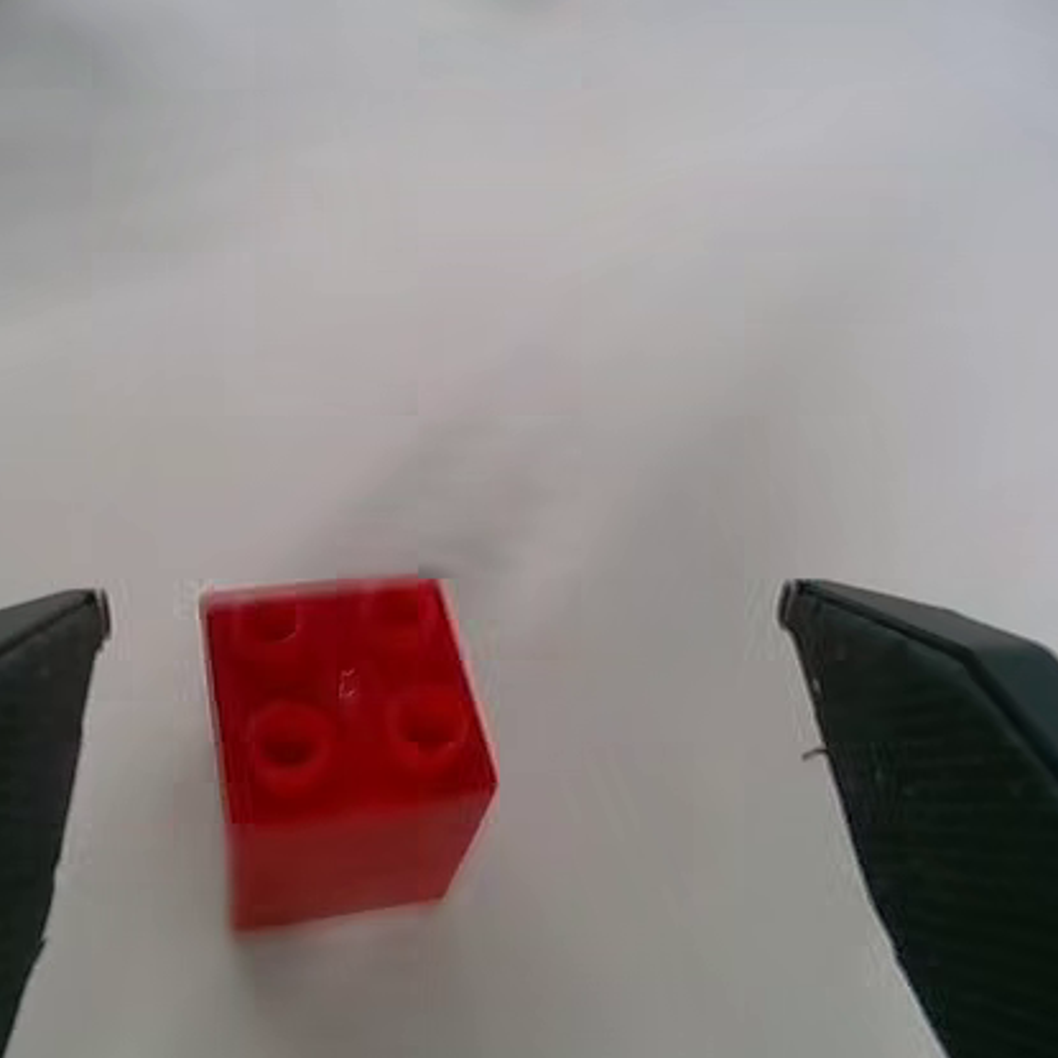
Ignore everything else; how wide is the red cube in cm? Around 3.2 cm.
real length of the red cube in cm? Around 4.7 cm.
